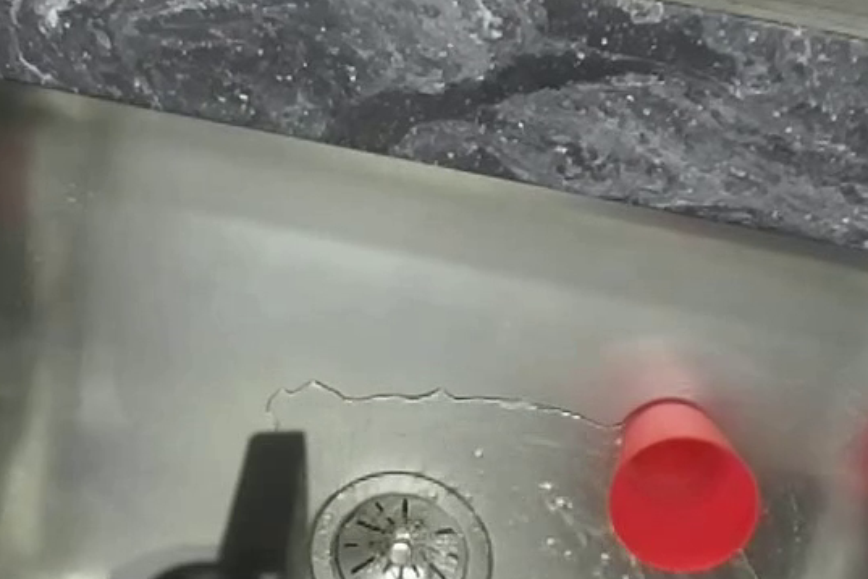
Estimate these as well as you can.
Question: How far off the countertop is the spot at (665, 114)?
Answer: 0.0 cm

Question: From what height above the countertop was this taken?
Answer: 52.0 cm

